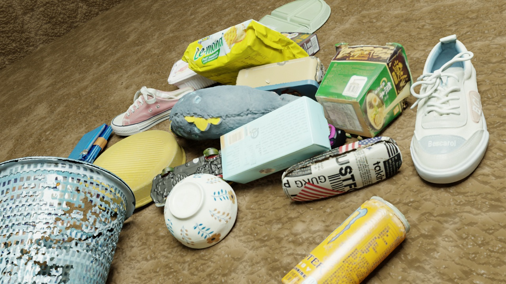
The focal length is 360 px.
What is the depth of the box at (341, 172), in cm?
48.9
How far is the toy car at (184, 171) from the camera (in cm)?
62.1
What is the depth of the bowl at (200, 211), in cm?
53.5
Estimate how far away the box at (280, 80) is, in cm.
67.9
